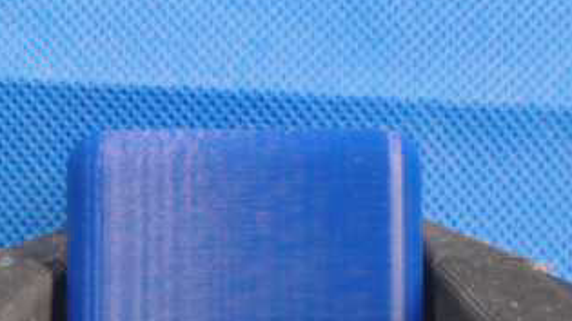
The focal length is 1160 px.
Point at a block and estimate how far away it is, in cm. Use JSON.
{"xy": [246, 271], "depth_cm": 13.4}
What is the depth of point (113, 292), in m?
0.132
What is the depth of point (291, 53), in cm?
17.4
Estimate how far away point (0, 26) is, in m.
0.174
